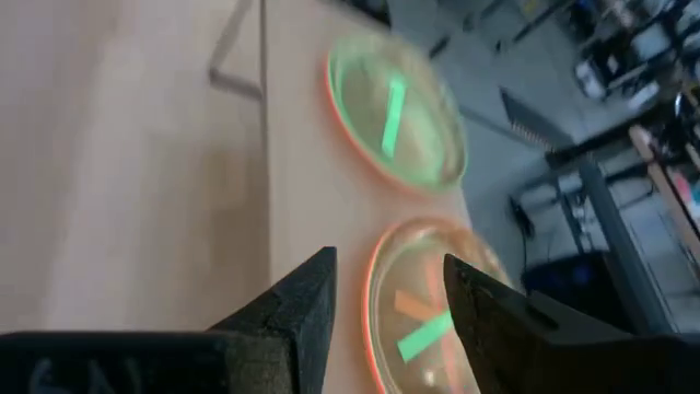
In which lateral direction, left or right, does the orange plate at <432, 306> sit relative to the gripper?
Answer: Right.
Given the gripper's current pointing direction, how far ahead of the fingertips is the orange plate at <432, 306>? No need to be exact.
Answer: Approx. 0.10 m.
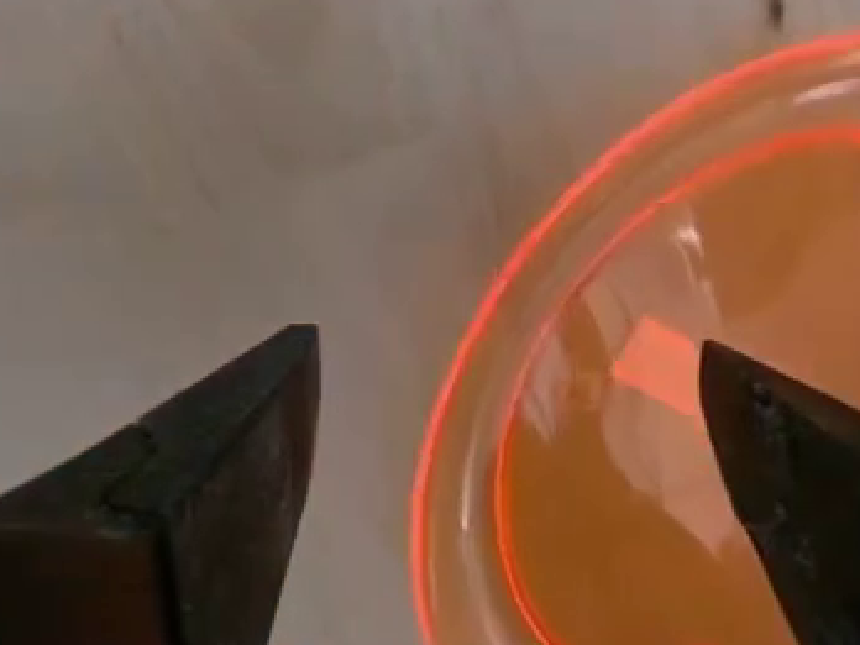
In which lateral direction, left or right, does the orange plate at <814, 362> sit relative to the gripper?
Answer: Right.
Given the gripper's current pointing direction, how far ahead of the fingertips is the orange plate at <814, 362>? No need to be exact.
Answer: Approx. 0.03 m.
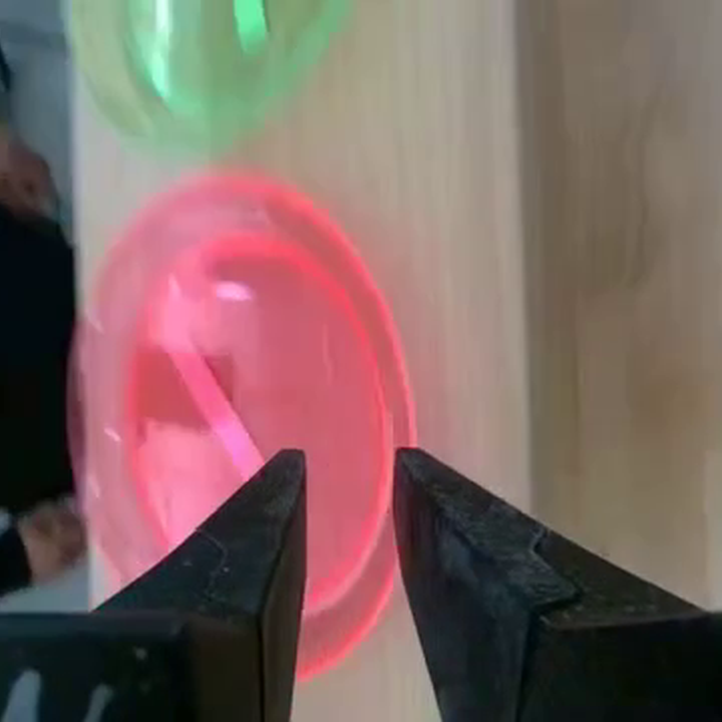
In which lateral direction, left or right, does the green plate at <197, 59> sit relative to the gripper?
Answer: Left.
Given the gripper's current pointing direction, how far ahead of the fingertips is the pink plate at <237, 382>? No need to be exact.
Answer: Approx. 0.09 m.
